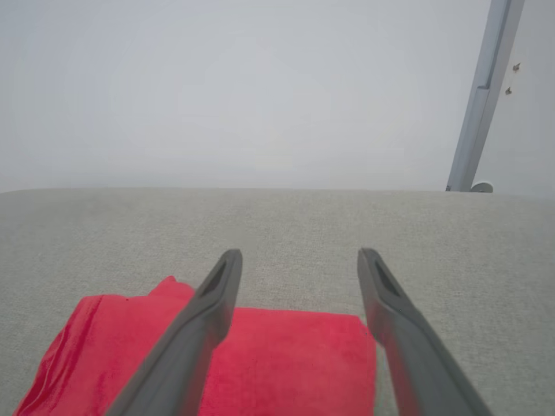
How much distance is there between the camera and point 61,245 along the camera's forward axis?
0.374 m

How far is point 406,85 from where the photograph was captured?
49.9cm

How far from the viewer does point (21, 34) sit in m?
0.552

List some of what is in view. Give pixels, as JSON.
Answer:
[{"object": "garment", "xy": [293, 364]}]

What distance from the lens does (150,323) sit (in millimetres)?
211

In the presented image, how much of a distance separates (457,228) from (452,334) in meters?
0.140

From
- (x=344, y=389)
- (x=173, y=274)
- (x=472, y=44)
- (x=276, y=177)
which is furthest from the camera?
(x=276, y=177)

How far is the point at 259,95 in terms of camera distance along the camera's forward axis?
21.83 inches

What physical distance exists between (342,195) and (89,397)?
32.7 centimetres

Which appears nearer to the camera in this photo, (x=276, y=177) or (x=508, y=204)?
(x=508, y=204)

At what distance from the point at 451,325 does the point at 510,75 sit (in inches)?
19.26

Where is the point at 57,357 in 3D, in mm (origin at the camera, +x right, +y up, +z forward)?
(-153, -104, 199)

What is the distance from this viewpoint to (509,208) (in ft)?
1.078

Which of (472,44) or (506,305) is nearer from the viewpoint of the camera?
(506,305)

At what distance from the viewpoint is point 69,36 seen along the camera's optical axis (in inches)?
21.36

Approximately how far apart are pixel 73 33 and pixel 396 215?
0.661m

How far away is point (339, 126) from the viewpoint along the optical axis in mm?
563

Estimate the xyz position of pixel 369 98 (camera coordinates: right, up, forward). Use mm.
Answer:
(173, 206, 523)
